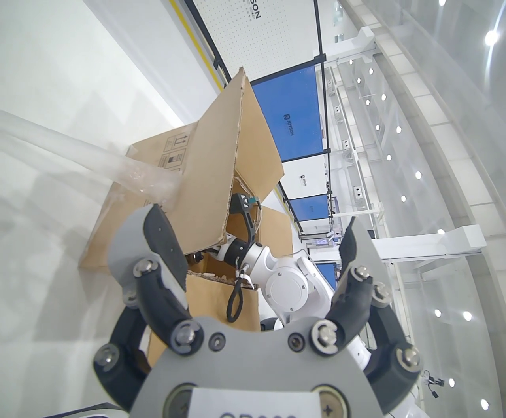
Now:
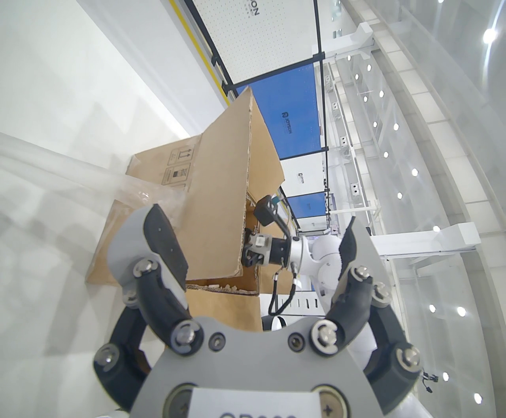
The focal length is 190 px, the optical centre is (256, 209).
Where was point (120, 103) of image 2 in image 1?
[119, 94]
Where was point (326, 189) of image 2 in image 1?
[329, 191]
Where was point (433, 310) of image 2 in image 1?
[438, 315]
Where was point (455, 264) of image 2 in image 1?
[460, 267]
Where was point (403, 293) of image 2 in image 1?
[407, 298]
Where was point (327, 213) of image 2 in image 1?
[330, 216]
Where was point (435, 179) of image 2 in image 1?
[439, 181]
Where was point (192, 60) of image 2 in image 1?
[194, 63]
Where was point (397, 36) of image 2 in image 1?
[399, 40]
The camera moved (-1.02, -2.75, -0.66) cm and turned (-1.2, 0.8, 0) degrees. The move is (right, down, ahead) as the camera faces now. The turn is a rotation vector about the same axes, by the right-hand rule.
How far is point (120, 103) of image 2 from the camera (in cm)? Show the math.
Match in image 1: (119, 94)
Lens distortion: too large to triangulate
Depth by eye ≈ 34.7 cm
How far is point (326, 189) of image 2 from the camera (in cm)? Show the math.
Match in image 1: (329, 191)
Lens distortion: small
Without the rotation = (329, 191) rotated by (1.2, -0.8, 0) degrees = (326, 187)
Shift in y = 187 - 189 = -2 px, too small to triangulate
Depth by eye ≈ 386.0 cm
